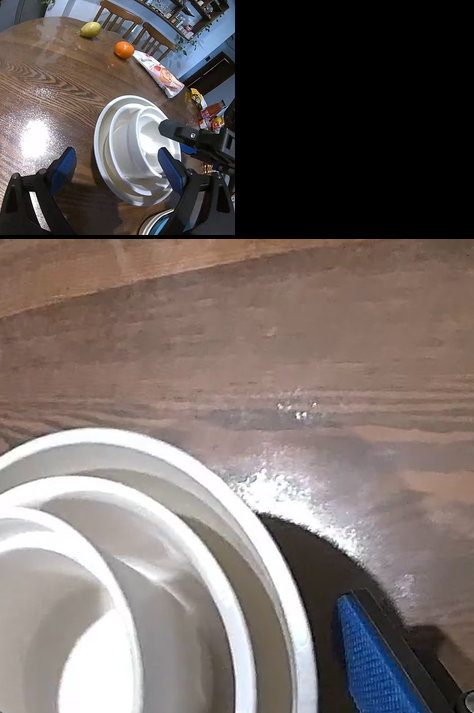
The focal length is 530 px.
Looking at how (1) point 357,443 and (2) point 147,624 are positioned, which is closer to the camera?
(2) point 147,624

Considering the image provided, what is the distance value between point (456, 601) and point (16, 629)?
129mm

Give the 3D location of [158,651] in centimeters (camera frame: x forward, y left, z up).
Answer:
(11.2, 1.7, -3.9)

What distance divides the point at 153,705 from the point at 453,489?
0.104 meters

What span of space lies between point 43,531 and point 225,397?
92 millimetres

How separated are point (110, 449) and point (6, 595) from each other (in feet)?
0.172

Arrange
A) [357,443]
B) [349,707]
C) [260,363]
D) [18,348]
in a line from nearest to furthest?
[349,707], [357,443], [260,363], [18,348]

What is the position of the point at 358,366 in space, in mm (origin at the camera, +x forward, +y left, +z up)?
(175, -42, 37)

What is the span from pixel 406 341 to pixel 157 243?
13.1 cm

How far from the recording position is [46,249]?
270 millimetres

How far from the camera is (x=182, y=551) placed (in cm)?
12.3

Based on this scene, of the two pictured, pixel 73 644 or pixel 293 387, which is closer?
pixel 73 644

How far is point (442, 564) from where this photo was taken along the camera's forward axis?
0.146m

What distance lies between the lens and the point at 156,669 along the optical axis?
0.358 ft

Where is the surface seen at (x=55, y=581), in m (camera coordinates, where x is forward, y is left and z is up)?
(0.142, 0.051, -0.031)

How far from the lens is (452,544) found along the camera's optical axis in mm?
146

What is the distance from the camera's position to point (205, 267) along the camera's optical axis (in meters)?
0.216

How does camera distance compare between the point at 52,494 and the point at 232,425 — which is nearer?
the point at 52,494

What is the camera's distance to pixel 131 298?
228 millimetres

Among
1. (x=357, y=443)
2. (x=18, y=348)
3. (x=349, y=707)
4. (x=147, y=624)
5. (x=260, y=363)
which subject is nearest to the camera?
(x=147, y=624)

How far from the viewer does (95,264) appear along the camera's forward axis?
0.812ft

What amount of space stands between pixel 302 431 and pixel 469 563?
0.070 metres

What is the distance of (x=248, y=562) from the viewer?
0.122 meters
